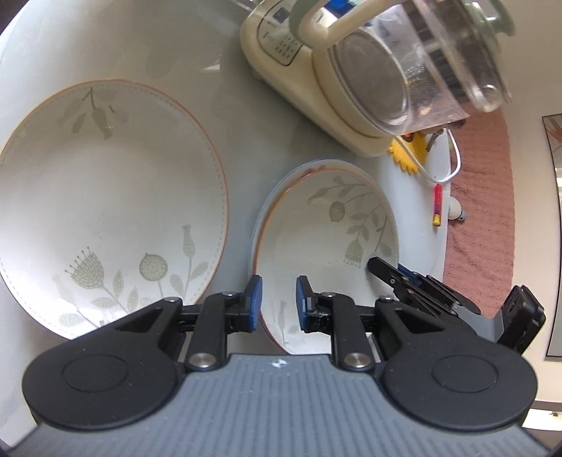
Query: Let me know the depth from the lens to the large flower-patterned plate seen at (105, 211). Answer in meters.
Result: 0.169 m
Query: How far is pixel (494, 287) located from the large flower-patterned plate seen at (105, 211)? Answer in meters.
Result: 1.614 m
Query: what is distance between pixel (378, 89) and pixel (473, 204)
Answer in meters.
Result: 1.397 m
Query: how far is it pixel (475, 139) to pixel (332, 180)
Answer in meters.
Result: 1.632 m
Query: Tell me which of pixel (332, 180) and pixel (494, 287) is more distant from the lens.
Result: Pixel (494, 287)
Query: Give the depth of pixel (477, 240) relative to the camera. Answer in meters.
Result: 1.165 m
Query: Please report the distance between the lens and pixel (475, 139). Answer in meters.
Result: 1.264 m
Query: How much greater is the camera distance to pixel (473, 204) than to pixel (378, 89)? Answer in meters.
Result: 0.976 m
